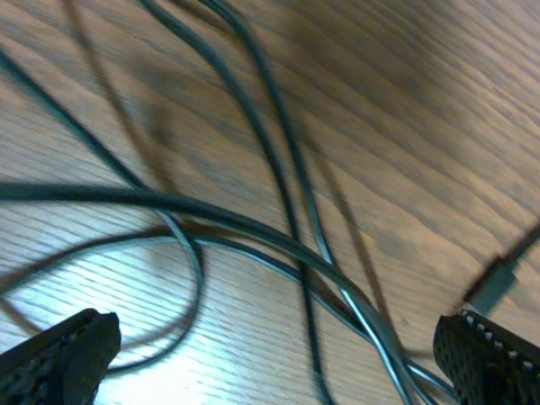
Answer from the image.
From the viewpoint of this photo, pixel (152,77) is 6 inches away.
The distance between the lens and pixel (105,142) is 6 inches.
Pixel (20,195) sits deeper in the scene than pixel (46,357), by 3 inches.
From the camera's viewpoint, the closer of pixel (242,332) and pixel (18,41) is pixel (18,41).
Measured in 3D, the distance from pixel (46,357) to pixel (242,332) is 4 inches.
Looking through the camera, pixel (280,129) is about 6 inches away.
